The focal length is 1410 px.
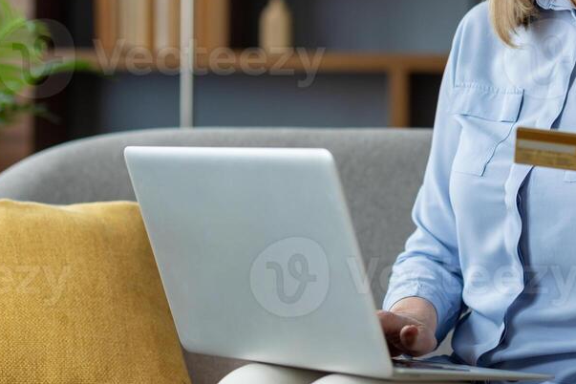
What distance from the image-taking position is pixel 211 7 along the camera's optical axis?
386 centimetres

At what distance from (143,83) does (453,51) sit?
2.46 m

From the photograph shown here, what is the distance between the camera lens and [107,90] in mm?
4183

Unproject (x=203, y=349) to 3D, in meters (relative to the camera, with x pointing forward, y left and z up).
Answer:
(1.55, 0.09, -0.17)

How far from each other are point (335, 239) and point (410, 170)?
36.0 inches

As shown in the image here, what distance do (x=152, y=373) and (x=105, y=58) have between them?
6.76 feet

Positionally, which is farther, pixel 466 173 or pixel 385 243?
pixel 385 243

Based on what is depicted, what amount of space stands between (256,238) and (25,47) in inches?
79.3

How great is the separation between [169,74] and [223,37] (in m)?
0.37

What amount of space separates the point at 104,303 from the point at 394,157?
52 cm

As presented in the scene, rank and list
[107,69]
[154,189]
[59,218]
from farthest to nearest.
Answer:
[107,69]
[59,218]
[154,189]

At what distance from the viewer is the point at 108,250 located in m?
2.01

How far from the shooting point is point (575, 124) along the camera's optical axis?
5.30 feet

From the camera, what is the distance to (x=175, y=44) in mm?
3889

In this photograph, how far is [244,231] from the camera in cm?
139

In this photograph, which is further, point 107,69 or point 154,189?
point 107,69

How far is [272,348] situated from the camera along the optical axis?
57.5 inches

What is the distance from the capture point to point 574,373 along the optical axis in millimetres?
1564

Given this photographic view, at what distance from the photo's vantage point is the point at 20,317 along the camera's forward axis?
6.30ft

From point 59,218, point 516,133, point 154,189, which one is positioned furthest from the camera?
point 59,218

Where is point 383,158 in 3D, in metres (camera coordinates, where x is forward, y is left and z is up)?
(2.21, -0.15, 0.05)

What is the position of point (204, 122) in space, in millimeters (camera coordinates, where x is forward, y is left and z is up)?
(4177, 245, 205)

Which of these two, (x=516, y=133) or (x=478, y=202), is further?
(x=478, y=202)
